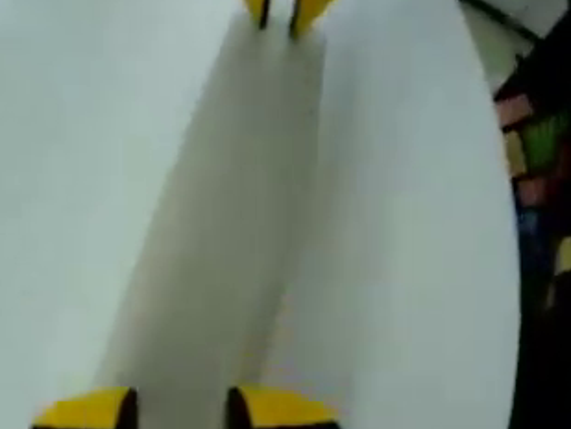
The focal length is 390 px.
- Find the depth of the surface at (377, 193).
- about 21 cm
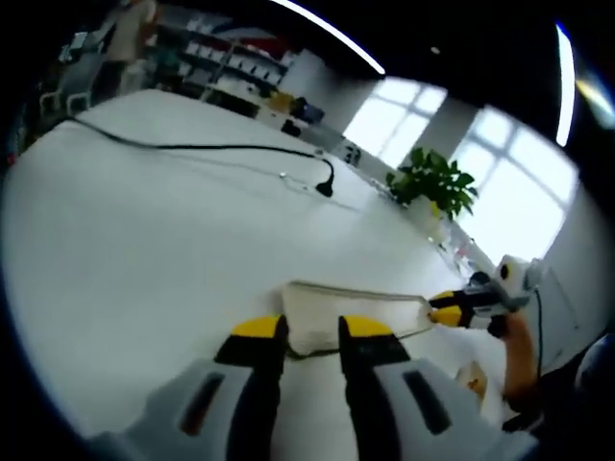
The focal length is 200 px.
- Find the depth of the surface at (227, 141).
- about 34 cm
